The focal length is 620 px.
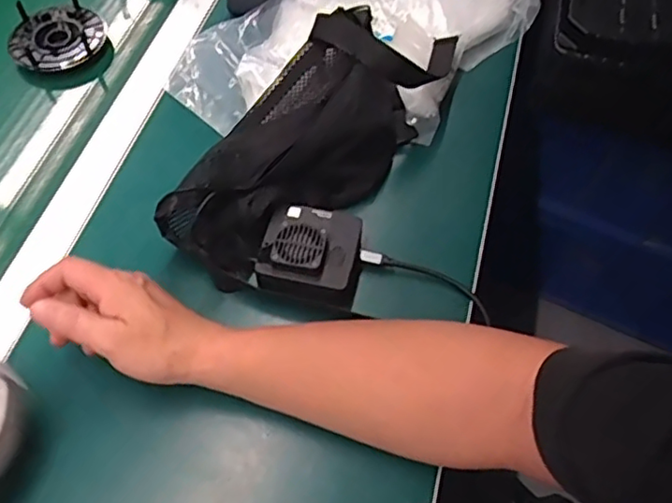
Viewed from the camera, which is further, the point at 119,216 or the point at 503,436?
the point at 119,216

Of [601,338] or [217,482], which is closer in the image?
[217,482]

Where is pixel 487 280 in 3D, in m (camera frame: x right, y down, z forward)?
(0.307, 0.060, 1.288)

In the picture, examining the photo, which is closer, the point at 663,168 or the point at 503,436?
the point at 503,436

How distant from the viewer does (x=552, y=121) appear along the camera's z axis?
86.3 cm

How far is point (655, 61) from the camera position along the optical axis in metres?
0.71

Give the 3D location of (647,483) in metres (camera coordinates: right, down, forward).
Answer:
(0.143, 0.107, 0.295)

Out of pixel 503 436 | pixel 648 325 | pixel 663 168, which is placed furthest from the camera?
pixel 648 325

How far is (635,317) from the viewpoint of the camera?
1.23 metres

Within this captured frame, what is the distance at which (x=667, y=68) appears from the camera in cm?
71.8

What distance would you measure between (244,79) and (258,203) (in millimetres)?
161

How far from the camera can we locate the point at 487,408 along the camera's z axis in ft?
1.32

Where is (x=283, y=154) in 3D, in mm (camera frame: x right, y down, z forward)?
(-44, -79, 508)

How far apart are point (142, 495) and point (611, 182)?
815mm

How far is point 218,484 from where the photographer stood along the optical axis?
0.44 metres

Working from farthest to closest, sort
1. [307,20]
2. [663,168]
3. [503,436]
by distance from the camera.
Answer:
1. [663,168]
2. [307,20]
3. [503,436]

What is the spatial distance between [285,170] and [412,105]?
0.541ft

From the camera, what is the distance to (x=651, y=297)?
117.6cm

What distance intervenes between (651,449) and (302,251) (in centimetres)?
27.4

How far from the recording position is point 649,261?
110.3 cm

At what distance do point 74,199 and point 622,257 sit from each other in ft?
3.03

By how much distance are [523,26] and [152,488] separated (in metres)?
0.56

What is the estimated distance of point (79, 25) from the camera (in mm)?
655
